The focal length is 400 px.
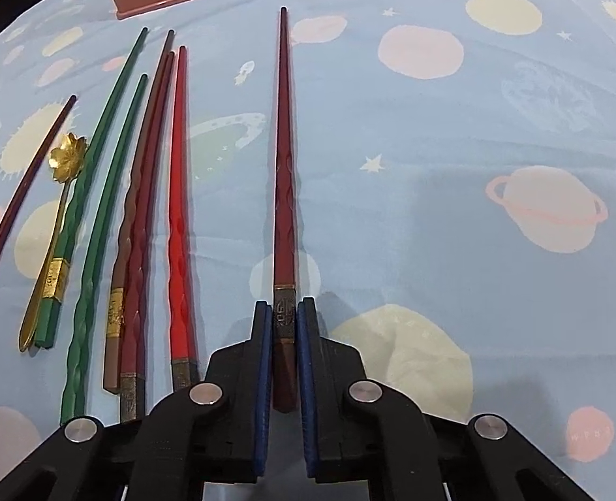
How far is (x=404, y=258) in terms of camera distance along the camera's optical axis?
5.40 inches

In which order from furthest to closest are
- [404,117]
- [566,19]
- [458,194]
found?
[566,19]
[404,117]
[458,194]

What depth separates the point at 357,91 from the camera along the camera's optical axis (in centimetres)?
18.4

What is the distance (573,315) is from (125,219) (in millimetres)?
178

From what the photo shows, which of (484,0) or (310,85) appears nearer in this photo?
(310,85)

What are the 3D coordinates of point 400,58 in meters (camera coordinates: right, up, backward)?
(0.050, 0.100, -0.192)

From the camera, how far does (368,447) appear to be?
69mm

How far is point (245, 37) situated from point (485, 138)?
0.16 meters

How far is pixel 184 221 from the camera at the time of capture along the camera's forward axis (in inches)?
6.24

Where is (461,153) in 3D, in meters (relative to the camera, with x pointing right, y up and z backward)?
(0.064, 0.039, -0.156)

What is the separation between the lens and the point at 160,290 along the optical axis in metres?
0.14

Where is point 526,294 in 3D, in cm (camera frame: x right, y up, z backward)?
(7.4, -1.6, -12.3)

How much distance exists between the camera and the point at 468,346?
0.388ft

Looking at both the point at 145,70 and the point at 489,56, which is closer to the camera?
the point at 489,56

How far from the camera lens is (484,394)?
0.11 m

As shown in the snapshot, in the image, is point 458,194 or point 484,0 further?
point 484,0

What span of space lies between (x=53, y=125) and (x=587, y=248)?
0.29 meters

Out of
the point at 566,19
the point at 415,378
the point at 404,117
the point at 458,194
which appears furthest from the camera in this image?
the point at 566,19

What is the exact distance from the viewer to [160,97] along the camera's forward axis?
202 millimetres

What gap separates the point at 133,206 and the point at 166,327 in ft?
0.20

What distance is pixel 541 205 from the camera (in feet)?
0.45

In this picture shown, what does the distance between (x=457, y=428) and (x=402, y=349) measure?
1.92 inches

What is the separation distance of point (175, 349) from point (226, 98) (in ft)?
0.43
